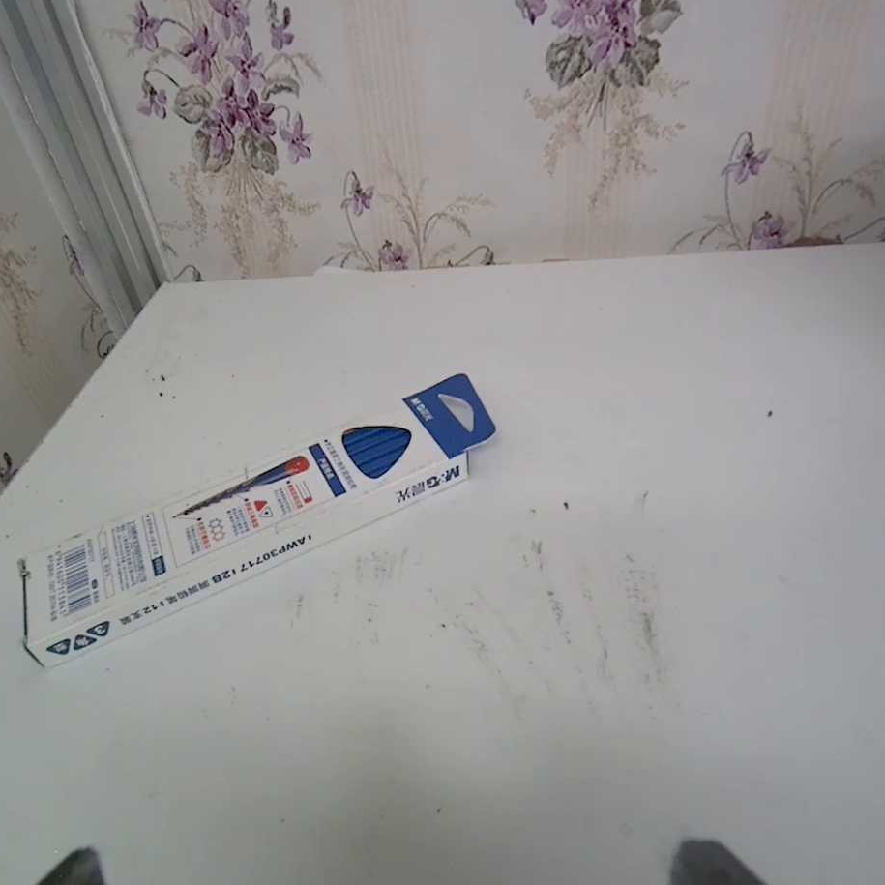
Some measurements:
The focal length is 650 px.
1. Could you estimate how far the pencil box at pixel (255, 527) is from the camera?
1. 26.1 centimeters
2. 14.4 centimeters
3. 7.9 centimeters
1
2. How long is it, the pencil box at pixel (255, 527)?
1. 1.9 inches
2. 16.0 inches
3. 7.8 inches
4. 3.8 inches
3
